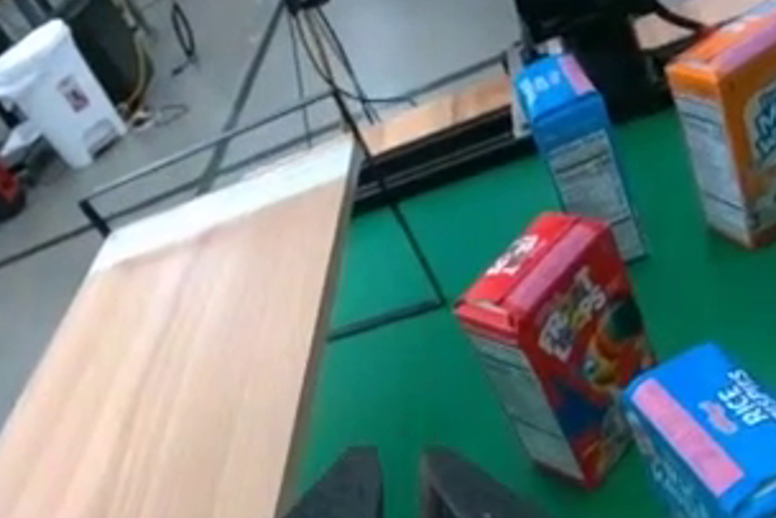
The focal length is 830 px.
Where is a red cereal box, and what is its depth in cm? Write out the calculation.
Pixel: (547, 312)
Endpoints: (496, 389), (639, 314)
Size in pixels = √((639 - 496)² + (389 - 314)²) = 161 px
True size ≈ 7.9 cm
Depth = focal length · true size / size in pixels = 830 · 7.9 / 161 = 40.7 cm
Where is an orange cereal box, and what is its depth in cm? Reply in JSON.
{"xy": [756, 82], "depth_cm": 43.5}
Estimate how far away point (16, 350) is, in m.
2.89
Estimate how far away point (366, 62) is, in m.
3.44
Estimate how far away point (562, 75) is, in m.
0.49
